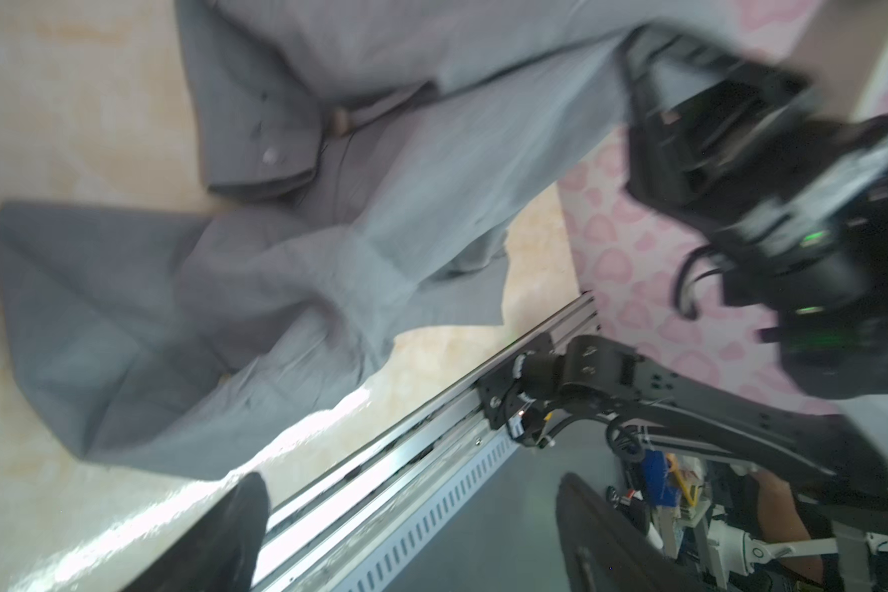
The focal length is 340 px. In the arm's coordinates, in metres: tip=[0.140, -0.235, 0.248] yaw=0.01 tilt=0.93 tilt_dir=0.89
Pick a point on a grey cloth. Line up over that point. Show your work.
Grey cloth: pixel (276, 293)
Spot straight below the gripper: (249, 432)
Offset right in the image: about 0.003 m
Offset up in the image: about 0.076 m
Image right, in the arm's axes = (cos(yaw), sin(yaw)) = (cos(0.01), sin(0.01)) = (1.000, 0.010)
Image up, in the arm's axes = (-sin(yaw), cos(yaw)) = (-0.010, 1.000)
Move = offset right * image right + offset up * image up = 0.003 * (1.000, 0.010) + 0.076 * (-0.010, 1.000) = (0.002, 0.076) m
Goal = tip + move = (0.140, -0.235) + (0.002, 0.076) = (0.142, -0.159) m
Distance to move = sqrt(0.002^2 + 0.076^2) = 0.076 m
Already lined up (within 0.02 m)? 0.076 >= 0.02, so no
